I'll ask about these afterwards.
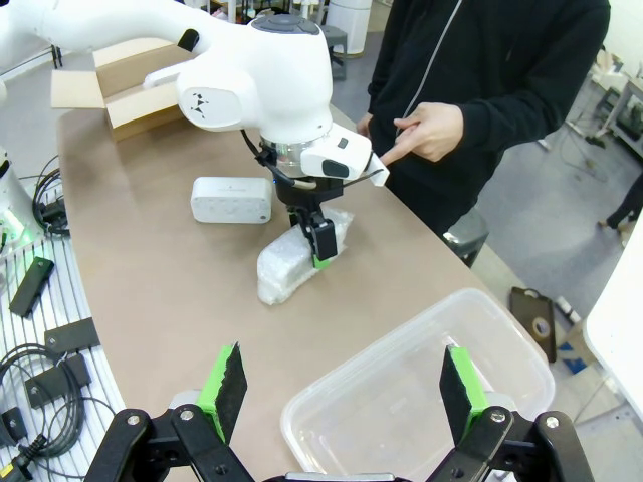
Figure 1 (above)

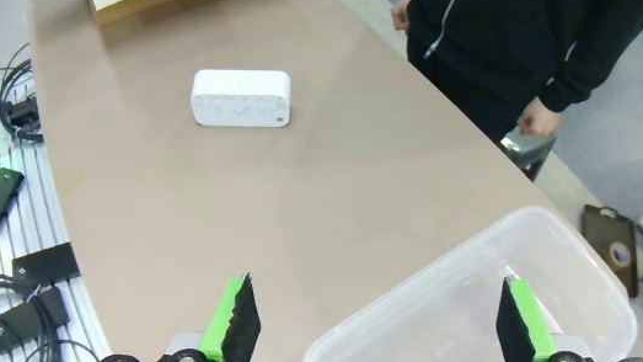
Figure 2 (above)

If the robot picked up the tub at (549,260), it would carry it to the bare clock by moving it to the left in the frame.
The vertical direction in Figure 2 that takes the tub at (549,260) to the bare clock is up.
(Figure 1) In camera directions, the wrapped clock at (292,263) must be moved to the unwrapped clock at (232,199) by 10.5 cm left, 10.1 cm up and 7.7 cm forward.
